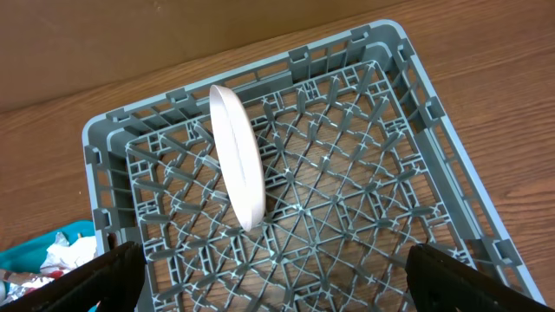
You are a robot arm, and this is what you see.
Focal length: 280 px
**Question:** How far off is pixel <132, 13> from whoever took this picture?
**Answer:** Approx. 40.6 centimetres.

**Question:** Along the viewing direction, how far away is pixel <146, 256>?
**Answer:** Approx. 44.0 centimetres.

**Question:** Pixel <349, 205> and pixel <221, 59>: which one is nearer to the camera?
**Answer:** Pixel <349, 205>.

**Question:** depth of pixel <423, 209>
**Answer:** Approx. 41.4 centimetres.

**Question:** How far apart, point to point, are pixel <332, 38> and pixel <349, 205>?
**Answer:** Approx. 25.0 centimetres.

